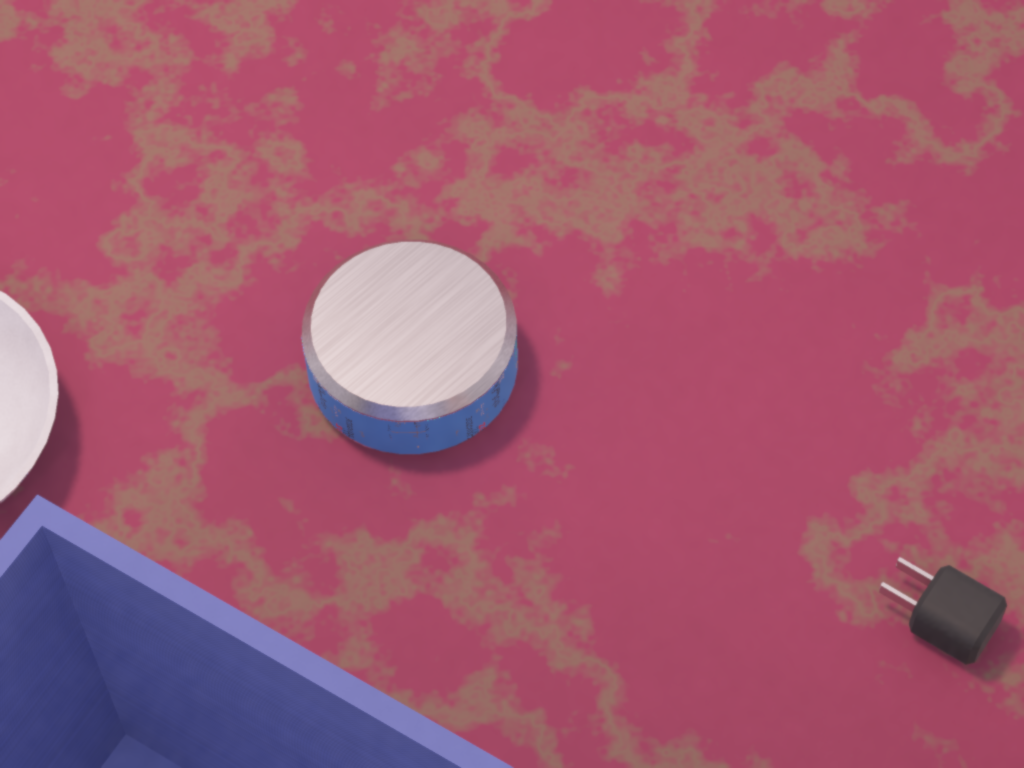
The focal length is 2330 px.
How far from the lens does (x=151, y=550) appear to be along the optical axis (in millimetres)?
904

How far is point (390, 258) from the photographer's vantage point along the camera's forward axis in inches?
36.64

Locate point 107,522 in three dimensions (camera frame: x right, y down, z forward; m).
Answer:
(-0.158, 0.054, 0.910)

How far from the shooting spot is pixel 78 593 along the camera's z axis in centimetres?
75.3

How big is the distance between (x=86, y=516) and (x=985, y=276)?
37.9cm

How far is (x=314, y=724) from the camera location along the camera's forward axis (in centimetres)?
72.2

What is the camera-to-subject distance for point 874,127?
100.5 cm

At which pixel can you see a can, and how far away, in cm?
(410, 346), 90.9 cm

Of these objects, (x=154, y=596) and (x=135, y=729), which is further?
(x=135, y=729)

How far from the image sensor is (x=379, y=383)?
2.955 ft

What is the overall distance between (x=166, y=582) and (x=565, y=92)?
0.384 metres

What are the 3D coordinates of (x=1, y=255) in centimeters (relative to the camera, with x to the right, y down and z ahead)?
(-21.4, -5.4, 97.6)

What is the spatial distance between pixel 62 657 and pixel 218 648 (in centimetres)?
8.7

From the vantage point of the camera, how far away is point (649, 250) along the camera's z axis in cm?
97.3

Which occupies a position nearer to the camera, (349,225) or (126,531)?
(126,531)

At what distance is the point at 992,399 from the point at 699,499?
12.8 centimetres

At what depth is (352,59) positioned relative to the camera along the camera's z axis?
102.8cm

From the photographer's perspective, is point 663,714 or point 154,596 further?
point 663,714
